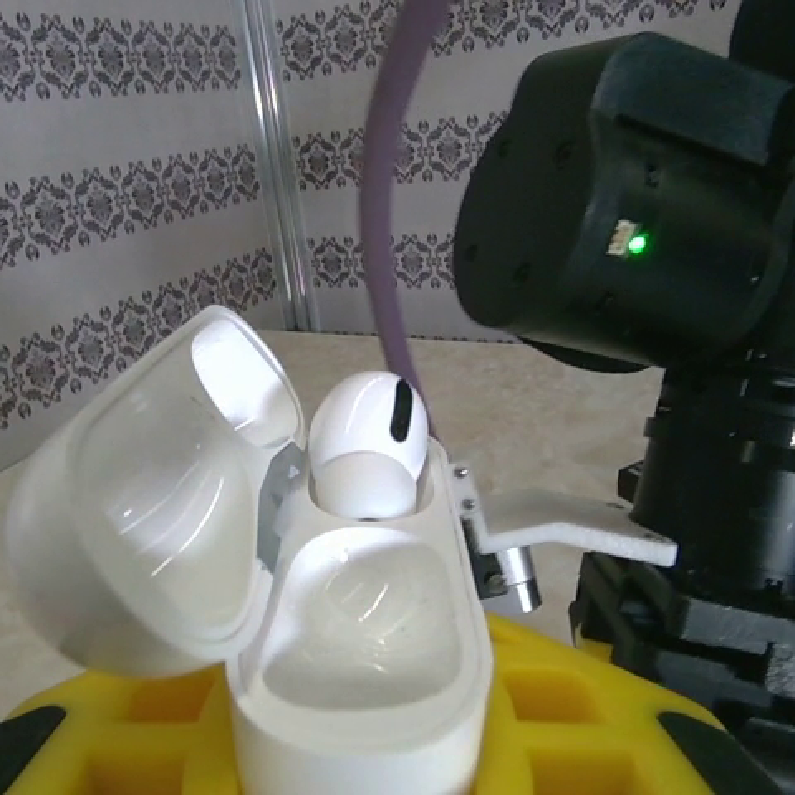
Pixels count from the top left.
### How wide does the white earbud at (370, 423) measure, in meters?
Approx. 0.015 m.

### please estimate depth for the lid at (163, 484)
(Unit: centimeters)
Approx. 6.3 cm.

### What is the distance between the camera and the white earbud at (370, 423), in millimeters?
Approx. 78 mm.

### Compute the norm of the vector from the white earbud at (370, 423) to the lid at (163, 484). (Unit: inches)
Approx. 1.0 in.

